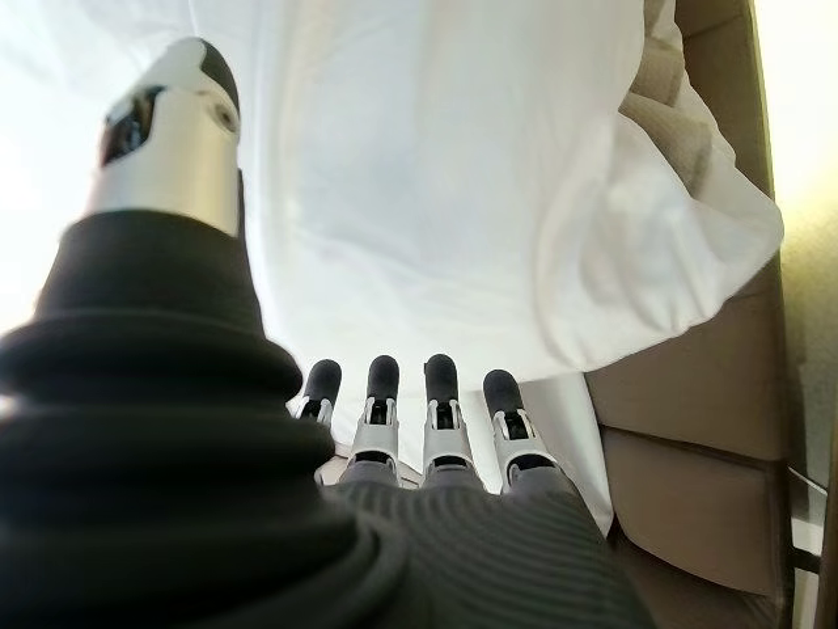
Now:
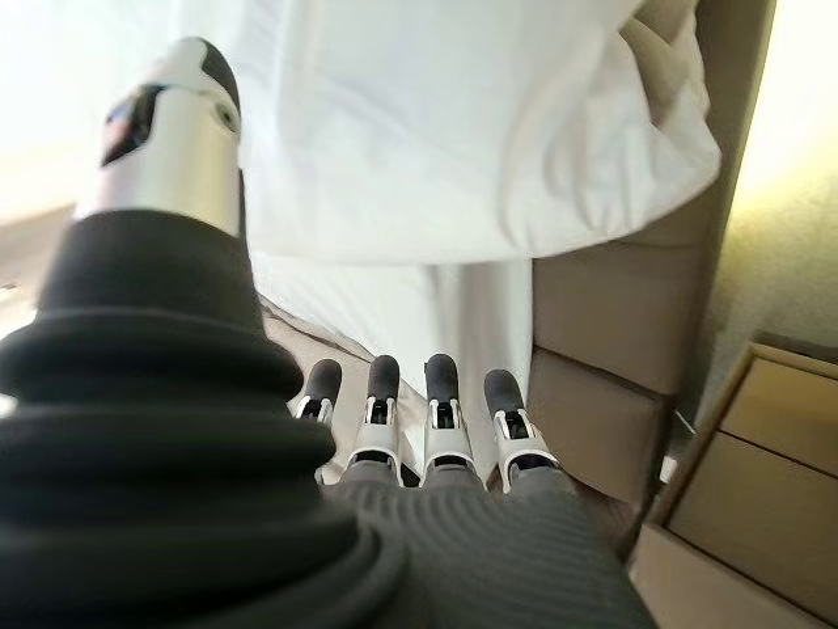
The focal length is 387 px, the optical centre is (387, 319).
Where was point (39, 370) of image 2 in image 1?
on the gripper
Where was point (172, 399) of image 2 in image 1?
on the gripper
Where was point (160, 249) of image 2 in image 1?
on the gripper
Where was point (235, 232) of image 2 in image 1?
on the gripper
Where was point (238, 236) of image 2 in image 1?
on the gripper
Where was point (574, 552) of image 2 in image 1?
on the gripper
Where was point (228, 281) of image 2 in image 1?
on the gripper
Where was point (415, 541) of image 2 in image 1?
on the gripper
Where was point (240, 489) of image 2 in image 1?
on the gripper
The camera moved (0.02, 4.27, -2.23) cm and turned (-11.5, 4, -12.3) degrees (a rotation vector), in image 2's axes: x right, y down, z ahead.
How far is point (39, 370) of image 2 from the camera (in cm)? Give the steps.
Match in image 1: it moves with the camera, so can't triangulate
Depth ≈ 4.5 cm
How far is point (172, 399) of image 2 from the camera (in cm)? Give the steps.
Match in image 1: it moves with the camera, so can't triangulate
Depth ≈ 5.1 cm
